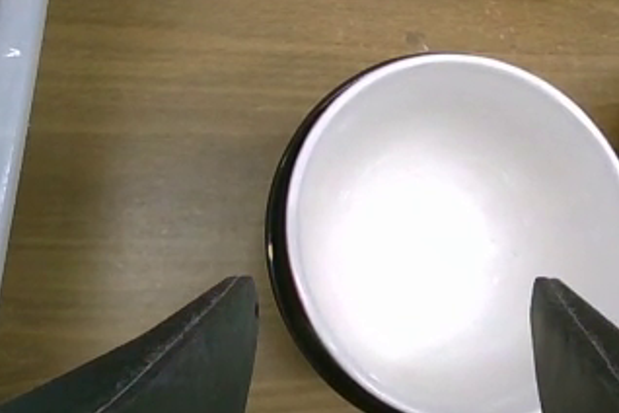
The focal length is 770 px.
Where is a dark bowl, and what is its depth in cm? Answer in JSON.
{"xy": [458, 234], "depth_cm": 28.9}
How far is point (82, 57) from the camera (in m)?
0.284
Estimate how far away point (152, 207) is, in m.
0.281
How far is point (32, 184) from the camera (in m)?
0.271
